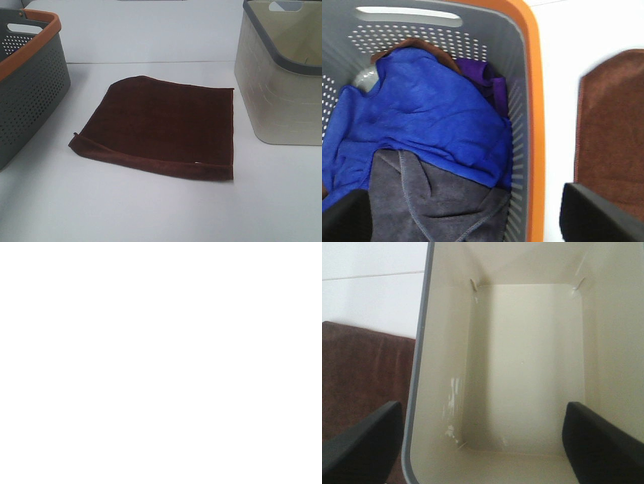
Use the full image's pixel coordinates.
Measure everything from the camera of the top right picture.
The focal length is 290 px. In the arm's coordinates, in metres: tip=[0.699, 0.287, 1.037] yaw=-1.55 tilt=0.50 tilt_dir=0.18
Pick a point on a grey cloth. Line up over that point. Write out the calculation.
Grey cloth: pixel (434, 226)
Spot straight below the gripper: (474, 182)
Error right in the image ≈ -0.049 m
Error up in the image ≈ -0.055 m
Image right, in the arm's axes = (cos(yaw), sin(yaw)) = (cos(-1.55), sin(-1.55)) = (0.021, -1.000)
Image up, in the arm's axes = (-sin(yaw), cos(yaw)) = (1.000, 0.021)
Move = error right × image right + error up × image up = -0.049 × (0.021, -1.000) + (-0.055) × (1.000, 0.021) = (-0.056, 0.048) m
Target = tip + move = (0.699, 0.287) + (-0.056, 0.048) = (0.643, 0.335) m
Length of the move = √((-0.056)² + 0.048²) = 0.074 m
Lined up already (within 0.02 m)? 0.074 ≥ 0.02, so no
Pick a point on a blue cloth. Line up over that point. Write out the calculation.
Blue cloth: pixel (417, 113)
Spot straight below the gripper: (474, 182)
Error right in the image ≈ -0.078 m
Error up in the image ≈ 0.087 m
Image right, in the arm's axes = (cos(yaw), sin(yaw)) = (cos(-1.55), sin(-1.55)) = (0.021, -1.000)
Image up, in the arm's axes = (-sin(yaw), cos(yaw)) = (1.000, 0.021)
Move = error right × image right + error up × image up = -0.078 × (0.021, -1.000) + 0.087 × (1.000, 0.021) = (0.085, 0.080) m
Target = tip + move = (0.699, 0.287) + (0.085, 0.080) = (0.784, 0.367) m
Length of the move = √(0.085² + 0.080²) = 0.117 m
Lined up already (within 0.02 m)? 0.117 ≥ 0.02, so no
